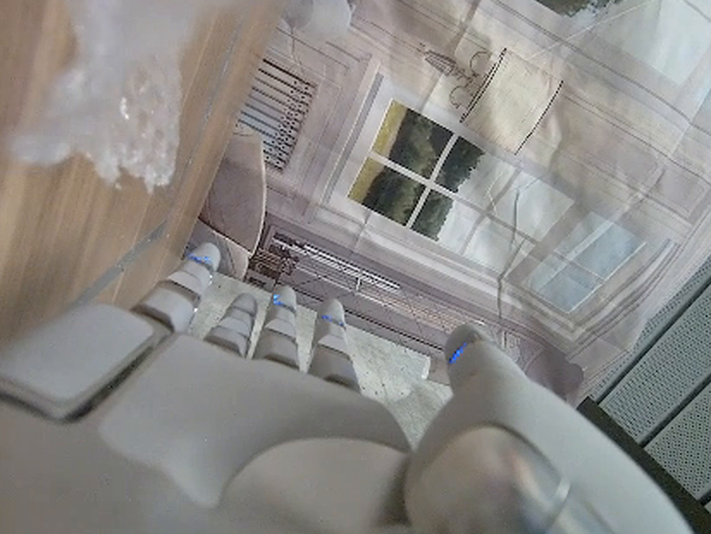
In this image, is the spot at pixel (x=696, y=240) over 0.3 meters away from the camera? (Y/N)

Y.

